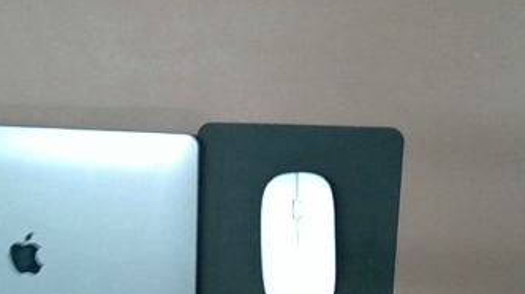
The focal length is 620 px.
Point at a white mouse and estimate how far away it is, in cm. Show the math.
Pixel: (299, 212)
Edge pixels: (261, 242), (334, 242)
Size in the image = 334 − 261 = 73 px
Real size ≈ 5.7 cm
Distance = focal length × real size / size in the image = 620 × 5.7 / 73 = 48.4 cm
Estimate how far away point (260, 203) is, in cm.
49.9
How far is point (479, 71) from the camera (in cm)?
45.8
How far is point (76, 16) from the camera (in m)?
0.490
